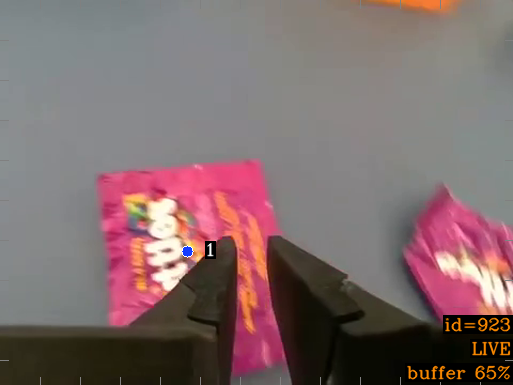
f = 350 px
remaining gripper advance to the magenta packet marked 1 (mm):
25
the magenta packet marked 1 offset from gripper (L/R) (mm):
left 22
